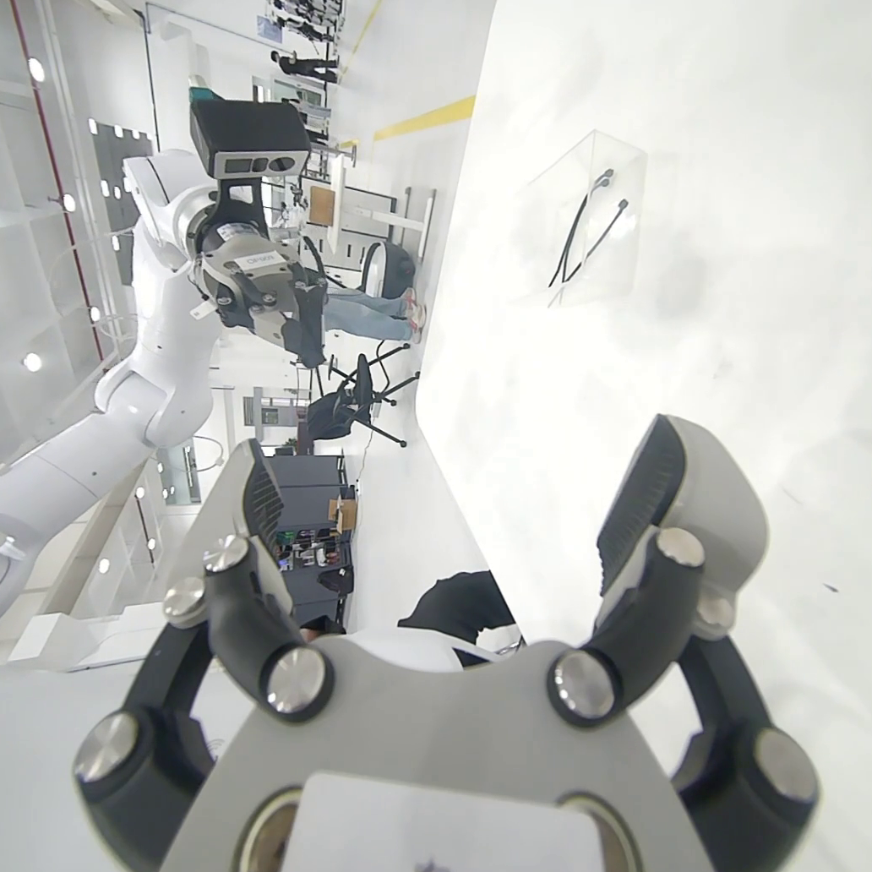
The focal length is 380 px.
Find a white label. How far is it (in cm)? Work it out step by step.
Pixel: (361, 832)
Edges: (293, 831), (596, 831)
Size in the image = 596 - 293 = 303 px
True size ≈ 3.6 cm
Distance = focal length × true size / size in the image = 380 × 3.6 / 303 = 4.5 cm
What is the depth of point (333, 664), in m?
0.060
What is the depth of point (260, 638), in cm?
6.6
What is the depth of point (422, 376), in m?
0.634
